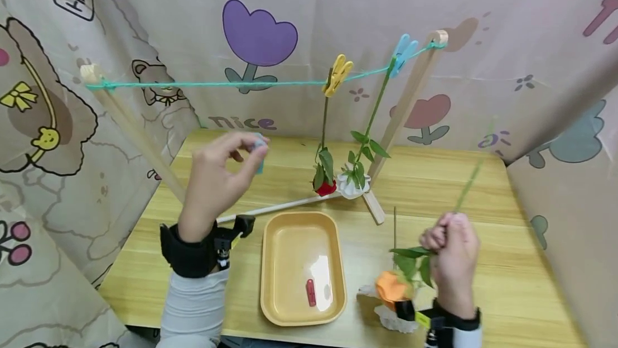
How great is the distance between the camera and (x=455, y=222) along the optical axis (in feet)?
1.14

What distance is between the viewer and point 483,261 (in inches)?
23.06

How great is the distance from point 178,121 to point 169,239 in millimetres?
575

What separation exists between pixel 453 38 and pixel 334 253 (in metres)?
0.54

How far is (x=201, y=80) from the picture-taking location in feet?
2.00

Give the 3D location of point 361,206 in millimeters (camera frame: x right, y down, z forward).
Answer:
(140, 96, 672)

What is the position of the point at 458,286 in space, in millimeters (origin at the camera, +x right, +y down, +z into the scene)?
(193, 160, 326)

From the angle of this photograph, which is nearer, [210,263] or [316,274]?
[210,263]

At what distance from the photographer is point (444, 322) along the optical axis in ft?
1.07

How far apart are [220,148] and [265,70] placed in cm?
38.4

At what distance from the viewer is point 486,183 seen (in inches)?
28.93

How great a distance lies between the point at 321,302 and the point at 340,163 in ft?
1.61

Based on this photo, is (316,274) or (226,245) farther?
(316,274)

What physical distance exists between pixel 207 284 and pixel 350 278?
0.34m

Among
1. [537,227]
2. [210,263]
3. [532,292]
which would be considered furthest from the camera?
[537,227]

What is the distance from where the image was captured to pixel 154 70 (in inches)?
23.39

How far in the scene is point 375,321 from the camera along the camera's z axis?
52.1 centimetres

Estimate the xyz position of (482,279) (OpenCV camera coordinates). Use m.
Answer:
(0.381, 0.257, 0.555)

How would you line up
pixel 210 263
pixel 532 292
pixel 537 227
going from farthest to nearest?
1. pixel 537 227
2. pixel 532 292
3. pixel 210 263

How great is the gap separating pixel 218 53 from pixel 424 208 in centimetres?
63.9

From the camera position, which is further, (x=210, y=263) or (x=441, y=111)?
(x=441, y=111)

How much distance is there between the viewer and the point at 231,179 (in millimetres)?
277

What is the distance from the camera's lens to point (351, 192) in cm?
57.0
